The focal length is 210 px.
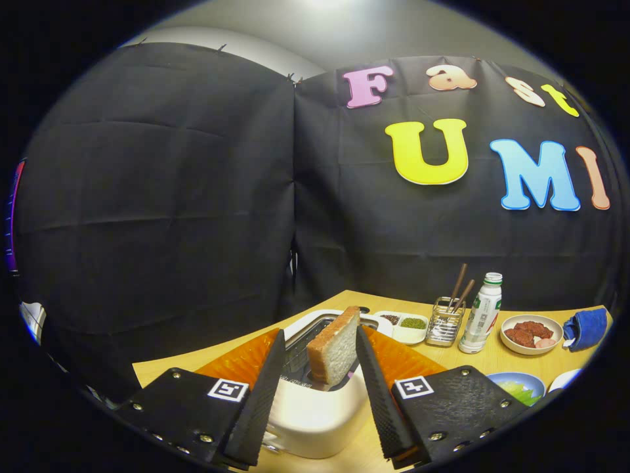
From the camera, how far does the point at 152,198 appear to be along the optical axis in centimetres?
54.2

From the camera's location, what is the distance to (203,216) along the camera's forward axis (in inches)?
27.44

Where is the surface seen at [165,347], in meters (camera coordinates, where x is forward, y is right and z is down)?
(0.538, -0.554, 0.453)

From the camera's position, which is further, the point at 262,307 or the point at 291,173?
the point at 291,173

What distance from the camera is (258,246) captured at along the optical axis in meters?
0.886

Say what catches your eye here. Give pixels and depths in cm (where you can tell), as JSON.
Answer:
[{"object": "white toaster", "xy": [318, 411]}, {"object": "wooden table", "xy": [483, 361]}, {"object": "sectioned dish", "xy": [410, 327], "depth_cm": 47.7}, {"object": "bottle", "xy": [482, 314], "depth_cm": 30.2}, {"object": "chopstick holder", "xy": [445, 322], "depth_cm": 38.9}, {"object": "blue cloth", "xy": [587, 327]}]

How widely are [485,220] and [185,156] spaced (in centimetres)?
108.0

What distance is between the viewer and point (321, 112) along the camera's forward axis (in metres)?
0.976

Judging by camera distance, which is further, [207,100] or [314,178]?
[314,178]

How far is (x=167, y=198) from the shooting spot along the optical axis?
0.585 meters

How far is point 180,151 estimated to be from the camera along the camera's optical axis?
23.66 inches

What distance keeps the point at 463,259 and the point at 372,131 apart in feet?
2.329

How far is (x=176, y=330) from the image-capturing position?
0.586 metres

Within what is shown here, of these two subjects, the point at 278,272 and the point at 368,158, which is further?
the point at 278,272

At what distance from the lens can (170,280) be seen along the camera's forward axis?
1.947 feet

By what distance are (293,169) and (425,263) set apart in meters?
0.788

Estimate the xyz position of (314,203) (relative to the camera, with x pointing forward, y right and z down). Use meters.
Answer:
(0.991, -0.002, -0.174)

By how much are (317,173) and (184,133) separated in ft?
2.044
